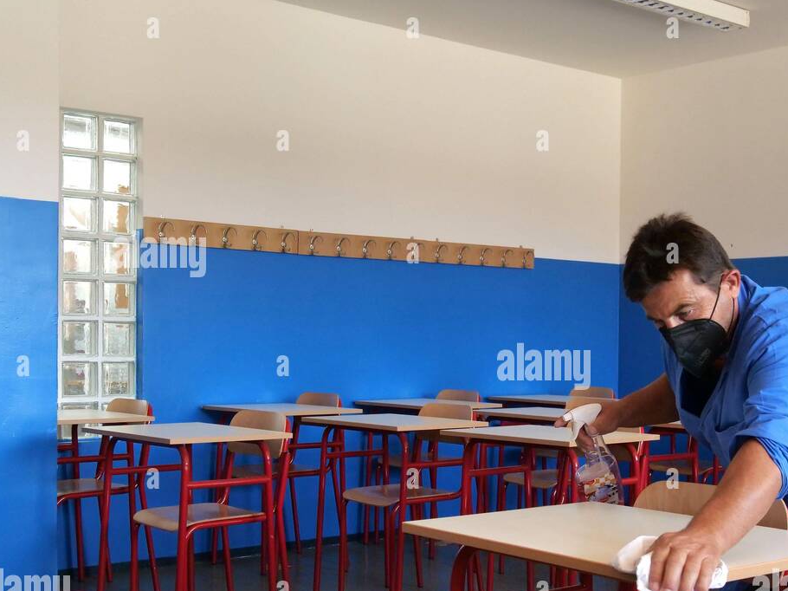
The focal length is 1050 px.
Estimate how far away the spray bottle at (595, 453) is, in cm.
257.2
